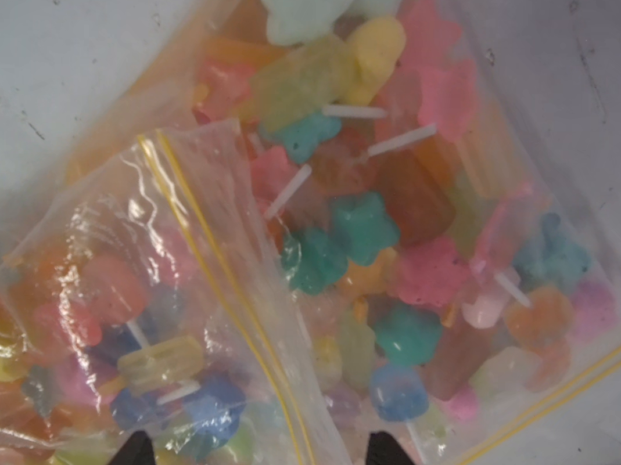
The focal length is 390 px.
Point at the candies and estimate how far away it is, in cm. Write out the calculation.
Position in the image: (109, 281)
Opposite edges: (94, 256), (132, 319)
Apparent span = √((132 − 94)² + (319 − 256)²) = 74 px
Real span ≈ 2.3 cm
Distance from the camera = focal length × real span / apparent span = 390 × 2.3 / 74 = 12.1 cm
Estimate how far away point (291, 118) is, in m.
0.103
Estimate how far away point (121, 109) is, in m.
0.115
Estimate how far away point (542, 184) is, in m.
0.132
